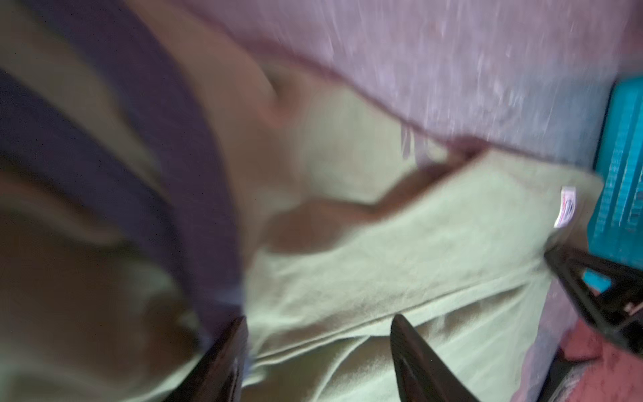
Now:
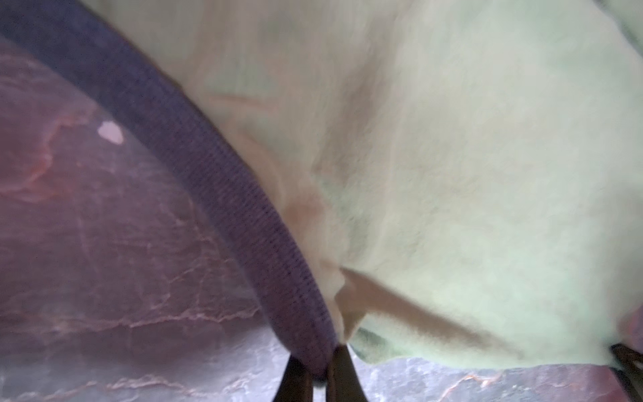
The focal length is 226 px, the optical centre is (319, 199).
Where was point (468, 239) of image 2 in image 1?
out of view
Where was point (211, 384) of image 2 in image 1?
out of view
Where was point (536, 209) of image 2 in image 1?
out of view
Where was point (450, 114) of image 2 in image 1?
out of view
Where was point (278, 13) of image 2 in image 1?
out of view
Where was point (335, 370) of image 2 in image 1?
on the gripper
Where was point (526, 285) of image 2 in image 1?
out of view
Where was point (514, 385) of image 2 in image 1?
out of view
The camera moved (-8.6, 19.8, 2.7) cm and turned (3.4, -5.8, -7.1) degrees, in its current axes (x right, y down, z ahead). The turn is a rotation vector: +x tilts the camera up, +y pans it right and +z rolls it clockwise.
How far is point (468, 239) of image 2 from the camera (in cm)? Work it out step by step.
Match in image 1: out of view, so can't triangulate
Depth: about 12.8 cm
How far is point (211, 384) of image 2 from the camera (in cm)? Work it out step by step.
Match in image 1: out of view, so can't triangulate
Depth: about 9.7 cm
